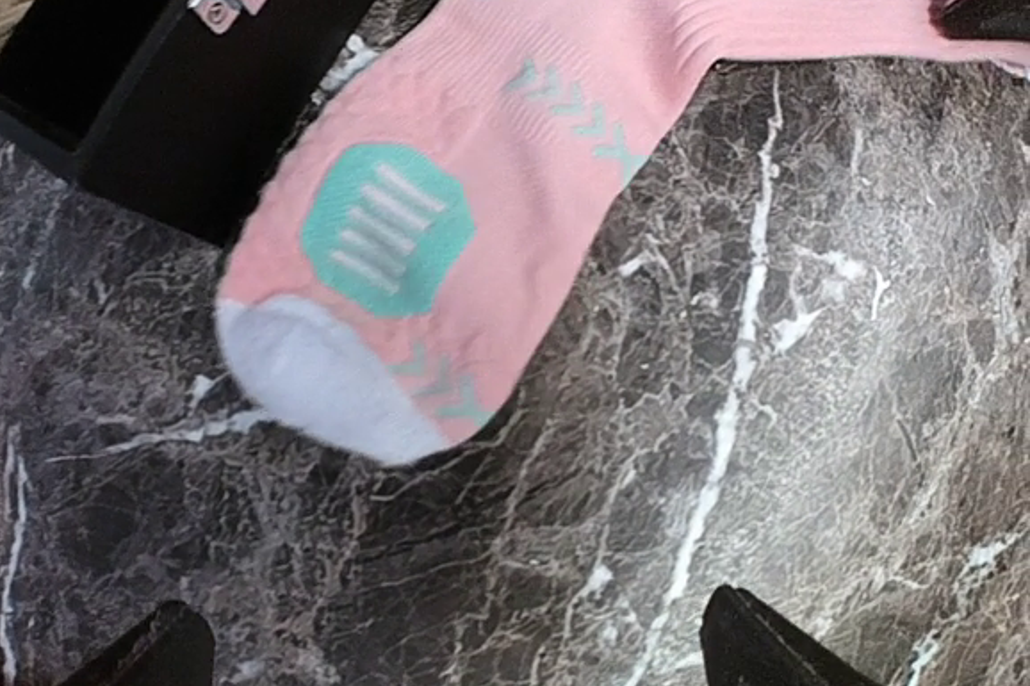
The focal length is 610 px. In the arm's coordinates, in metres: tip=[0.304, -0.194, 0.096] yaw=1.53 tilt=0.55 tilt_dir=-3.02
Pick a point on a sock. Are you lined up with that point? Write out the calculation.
Sock: pixel (410, 253)
Spot straight below the gripper: (486, 529)
Error right in the image ≈ -0.018 m
Error up in the image ≈ 0.080 m
Image right, in the arm's axes = (cos(yaw), sin(yaw)) = (cos(1.53), sin(1.53)) = (0.041, 0.999)
Image up, in the arm's axes = (-sin(yaw), cos(yaw)) = (-0.999, 0.041)
Move = error right × image right + error up × image up = -0.018 × (0.041, 0.999) + 0.080 × (-0.999, 0.041) = (-0.081, -0.015) m
New position = tip + move = (0.304, -0.194) + (-0.081, -0.015) = (0.223, -0.209) m
Length of the move = √((-0.081)² + (-0.015)²) = 0.082 m
Lined up (within 0.02 m)? 0.082 ≥ 0.02, so no
